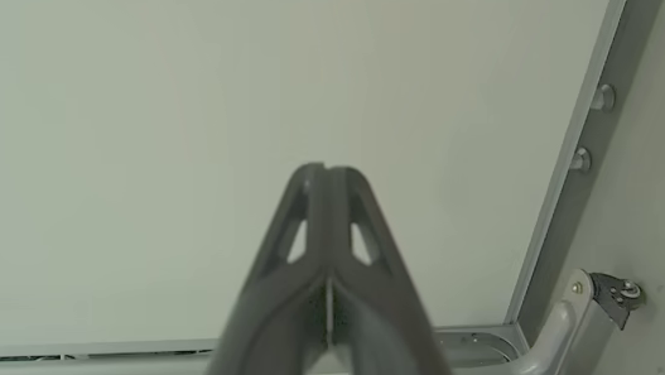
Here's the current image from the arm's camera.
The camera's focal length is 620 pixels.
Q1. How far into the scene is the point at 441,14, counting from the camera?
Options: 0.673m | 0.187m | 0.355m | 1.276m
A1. 0.673m

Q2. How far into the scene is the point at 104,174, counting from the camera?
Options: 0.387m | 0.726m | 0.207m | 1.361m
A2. 0.726m

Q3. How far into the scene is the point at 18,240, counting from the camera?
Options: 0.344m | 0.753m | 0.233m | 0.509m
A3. 0.753m

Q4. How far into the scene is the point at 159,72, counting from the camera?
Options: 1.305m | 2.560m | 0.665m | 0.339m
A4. 0.665m

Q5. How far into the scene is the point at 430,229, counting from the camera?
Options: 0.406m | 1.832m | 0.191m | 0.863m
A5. 0.863m

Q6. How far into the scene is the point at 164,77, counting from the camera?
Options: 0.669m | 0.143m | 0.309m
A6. 0.669m

